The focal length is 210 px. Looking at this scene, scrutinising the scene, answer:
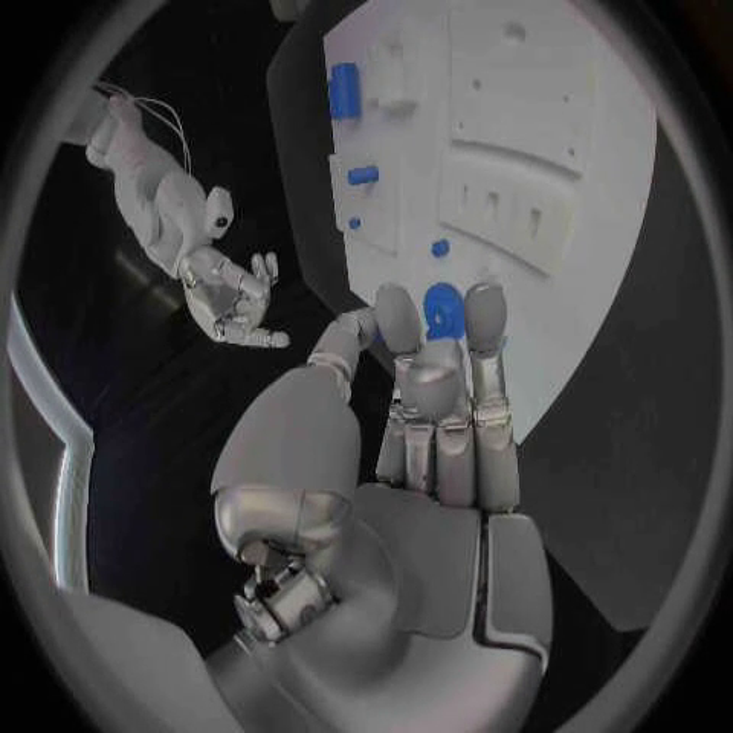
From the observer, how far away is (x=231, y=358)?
937 millimetres

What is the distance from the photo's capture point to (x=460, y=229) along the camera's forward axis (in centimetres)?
17.6

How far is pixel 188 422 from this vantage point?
0.73m

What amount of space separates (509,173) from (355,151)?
0.679 feet

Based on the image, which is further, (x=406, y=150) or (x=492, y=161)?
(x=406, y=150)

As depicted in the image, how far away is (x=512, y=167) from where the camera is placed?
106 millimetres

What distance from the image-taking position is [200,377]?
0.87 metres

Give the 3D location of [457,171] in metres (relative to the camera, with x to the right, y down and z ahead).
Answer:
(0.076, -0.137, 0.144)

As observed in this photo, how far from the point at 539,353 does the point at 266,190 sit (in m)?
1.22

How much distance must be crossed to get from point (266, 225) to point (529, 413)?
1329 millimetres

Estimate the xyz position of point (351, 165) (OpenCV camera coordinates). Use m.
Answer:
(-0.027, -0.226, 0.241)

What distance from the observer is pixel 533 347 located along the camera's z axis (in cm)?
16.5

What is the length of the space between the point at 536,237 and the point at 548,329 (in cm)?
6.6

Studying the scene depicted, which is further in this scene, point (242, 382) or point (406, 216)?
point (242, 382)

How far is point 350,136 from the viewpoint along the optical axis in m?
0.22

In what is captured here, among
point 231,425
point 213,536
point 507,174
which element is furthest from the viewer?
point 231,425

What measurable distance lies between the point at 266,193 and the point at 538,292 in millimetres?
1209

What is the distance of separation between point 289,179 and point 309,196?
0.13 metres

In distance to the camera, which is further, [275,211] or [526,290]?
[275,211]

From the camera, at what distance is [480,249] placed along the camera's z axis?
0.17 metres

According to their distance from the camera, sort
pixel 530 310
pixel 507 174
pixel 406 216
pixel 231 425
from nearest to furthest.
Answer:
pixel 507 174 < pixel 530 310 < pixel 406 216 < pixel 231 425

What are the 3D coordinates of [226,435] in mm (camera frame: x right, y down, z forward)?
(-579, 221, 705)

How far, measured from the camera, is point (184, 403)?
2.578ft
